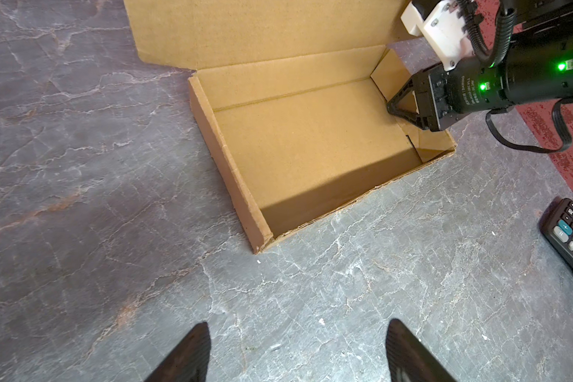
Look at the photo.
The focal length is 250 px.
the lid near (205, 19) left-right offset from the fingertips ... 7 centimeters to the left
required lateral move for the box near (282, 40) ... left
wrist cam up-down from the tool axis to the lid ... 11 centimeters up
fingertip approach offset of the box ... 23 centimeters
Wrist image vertical direction from the gripper's centerline for the box ... up
